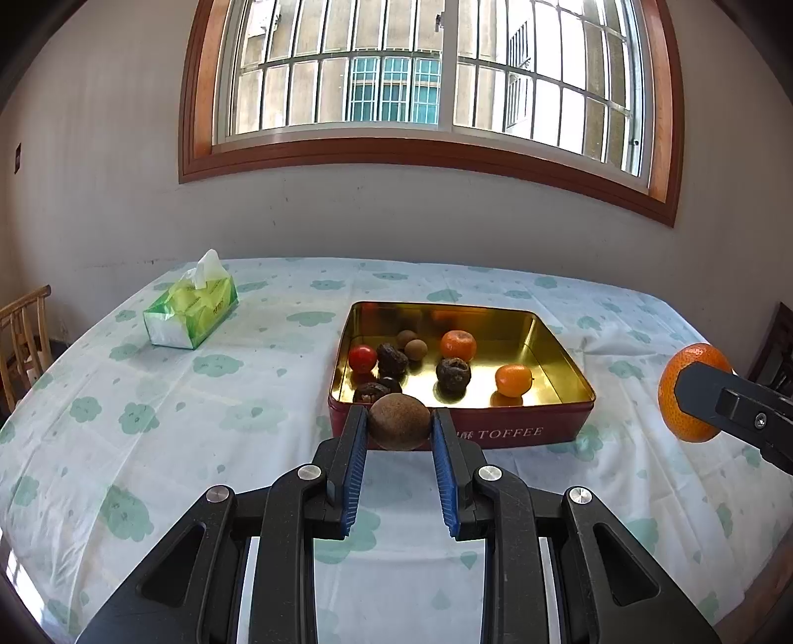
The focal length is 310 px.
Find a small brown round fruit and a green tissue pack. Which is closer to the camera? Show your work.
Small brown round fruit: at (397, 416), depth ≈ 11.3 cm
Green tissue pack: at (191, 309), depth ≈ 32.9 cm
Compare the depths: 11.3 < 32.9
Answer: small brown round fruit
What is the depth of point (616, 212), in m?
0.656
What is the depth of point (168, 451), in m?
0.202
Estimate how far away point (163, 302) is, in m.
0.320
